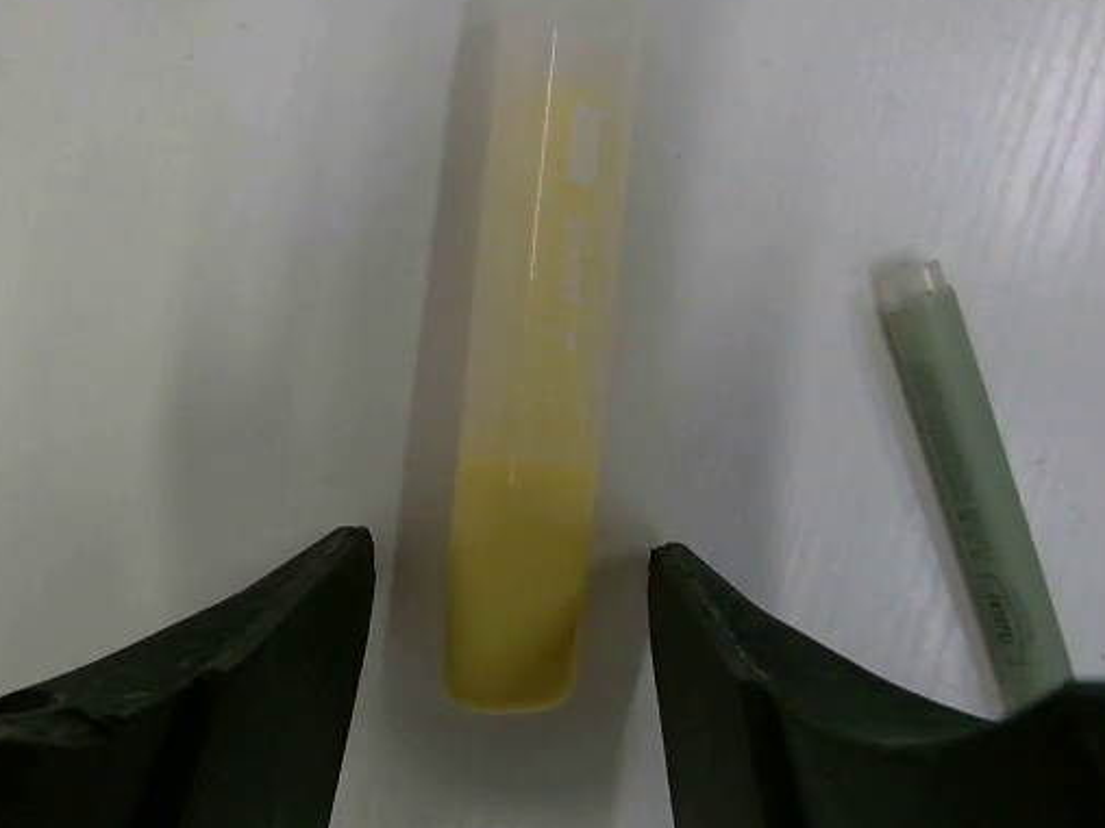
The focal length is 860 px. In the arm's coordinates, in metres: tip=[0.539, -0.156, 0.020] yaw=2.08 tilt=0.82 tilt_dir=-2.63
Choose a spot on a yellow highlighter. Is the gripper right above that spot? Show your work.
Yellow highlighter: at (564, 20)
Spot straight below the gripper: (506, 557)
Error right in the picture ≈ 0.010 m
Error up in the picture ≈ 0.091 m
Picture right, in the arm's axes = (cos(yaw), sin(yaw)) = (cos(2.08), sin(2.08)) = (-0.487, 0.873)
Picture up, in the arm's axes = (-sin(yaw), cos(yaw)) = (-0.873, -0.487)
Move = error right × picture right + error up × picture up = 0.010 × (-0.487, 0.873) + 0.091 × (-0.873, -0.487) = (-0.084, -0.036) m
New position = tip + move = (0.539, -0.156) + (-0.084, -0.036) = (0.455, -0.192) m
Length of the move = √((-0.084)² + (-0.036)²) = 0.091 m
Lined up (within 0.02 m)? 0.091 ≥ 0.02, so no
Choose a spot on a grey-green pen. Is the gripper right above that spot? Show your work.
Grey-green pen: at (940, 377)
Spot straight below the gripper: (506, 557)
Error right in the picture ≈ 0.073 m
Error up in the picture ≈ 0.031 m
Picture right, in the arm's axes = (cos(yaw), sin(yaw)) = (cos(2.08), sin(2.08)) = (-0.487, 0.873)
Picture up, in the arm's axes = (-sin(yaw), cos(yaw)) = (-0.873, -0.487)
Move = error right × picture right + error up × picture up = 0.073 × (-0.487, 0.873) + 0.031 × (-0.873, -0.487) = (-0.063, 0.049) m
New position = tip + move = (0.539, -0.156) + (-0.063, 0.049) = (0.476, -0.107) m
Length of the move = √((-0.063)² + 0.049²) = 0.080 m
Lined up (within 0.02 m)? 0.080 ≥ 0.02, so no
